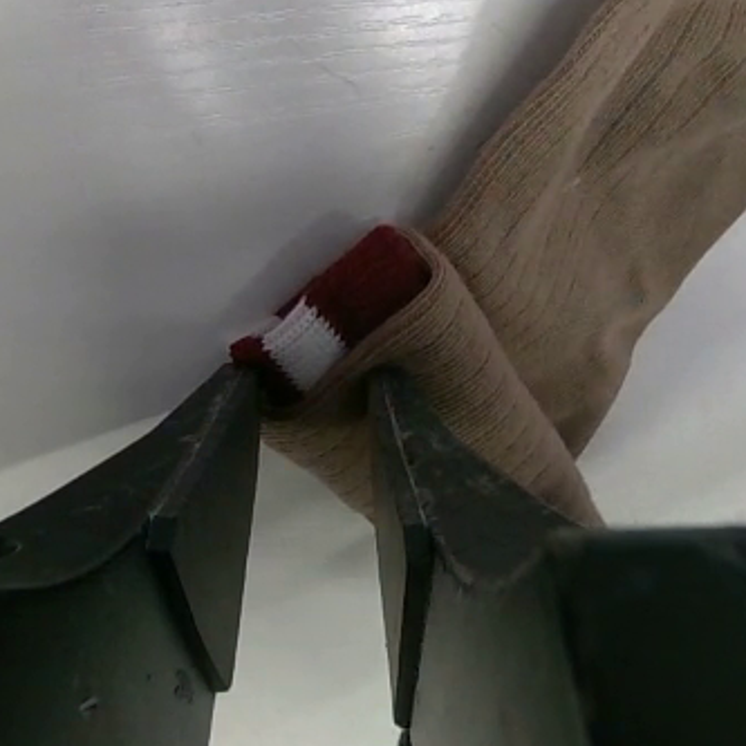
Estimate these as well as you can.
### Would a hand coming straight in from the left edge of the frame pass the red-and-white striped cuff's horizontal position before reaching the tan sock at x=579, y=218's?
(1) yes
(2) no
(1) yes

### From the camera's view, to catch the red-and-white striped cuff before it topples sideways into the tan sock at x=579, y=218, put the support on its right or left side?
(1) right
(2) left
(1) right

